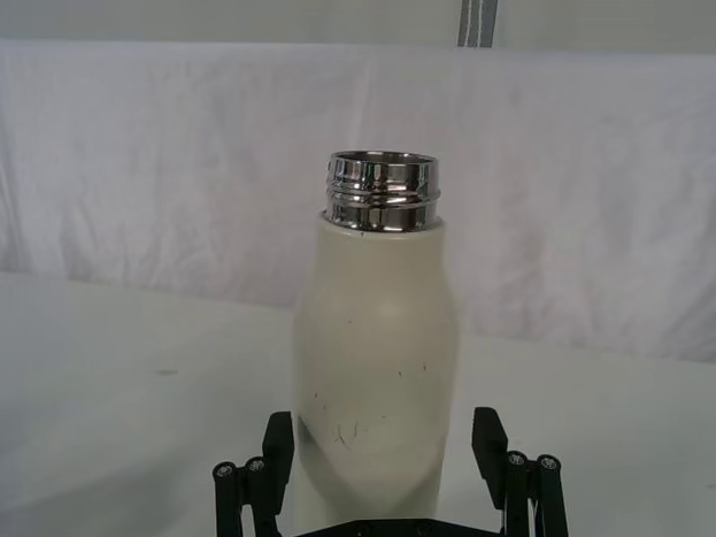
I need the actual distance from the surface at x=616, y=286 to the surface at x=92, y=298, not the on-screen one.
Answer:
Approx. 65.2 centimeters.
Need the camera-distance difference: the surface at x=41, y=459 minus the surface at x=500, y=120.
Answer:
Approx. -18.4 centimeters.
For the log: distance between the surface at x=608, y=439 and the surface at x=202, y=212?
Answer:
Approx. 53.4 centimeters.
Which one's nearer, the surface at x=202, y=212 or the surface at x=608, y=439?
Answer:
The surface at x=608, y=439.
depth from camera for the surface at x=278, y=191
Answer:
Approx. 58.2 centimeters.
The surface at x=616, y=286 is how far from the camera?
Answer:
Approx. 53.6 centimeters.
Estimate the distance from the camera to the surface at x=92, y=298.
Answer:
Approx. 57.9 centimeters.
